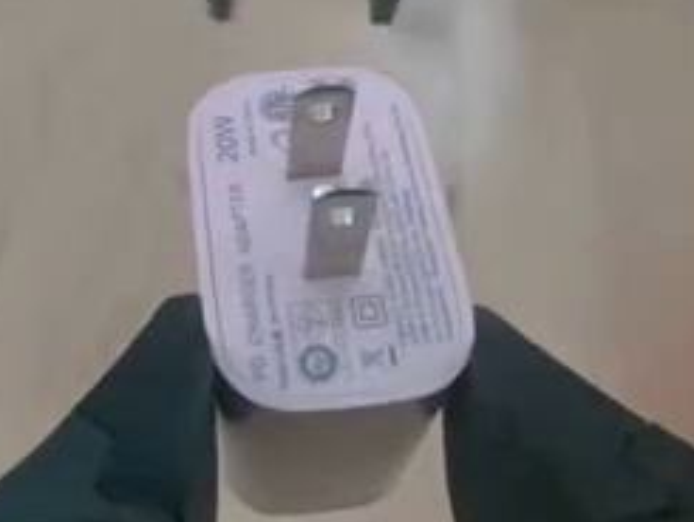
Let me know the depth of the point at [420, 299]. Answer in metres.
0.097 metres
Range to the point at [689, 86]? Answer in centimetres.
36.7 centimetres
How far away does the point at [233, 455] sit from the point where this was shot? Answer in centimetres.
10.2 centimetres
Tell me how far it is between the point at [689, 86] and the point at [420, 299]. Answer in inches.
12.0 inches
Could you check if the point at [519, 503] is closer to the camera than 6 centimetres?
Nope
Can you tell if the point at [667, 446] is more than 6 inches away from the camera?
Nope
